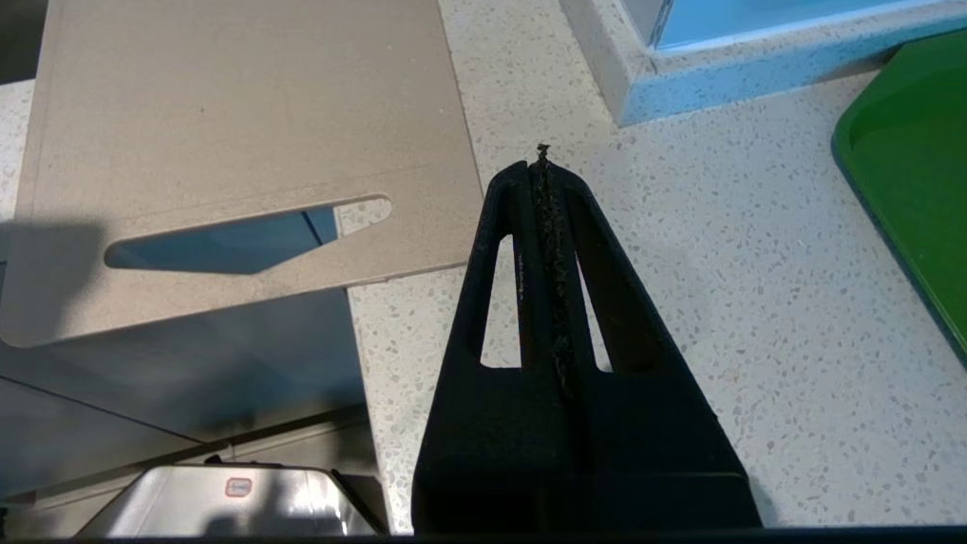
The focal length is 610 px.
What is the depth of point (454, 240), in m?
0.325
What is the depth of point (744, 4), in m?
0.314
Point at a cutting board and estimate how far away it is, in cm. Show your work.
Pixel: (238, 77)
Edges: (31, 113), (444, 34)
Size in the image = √((444 - 31)² + (113 - 34)²) = 420 px
True size ≈ 25.2 cm
Distance = focal length × true size / size in the image = 610 × 25.2 / 420 = 36.6 cm
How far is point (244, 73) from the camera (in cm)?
37.6
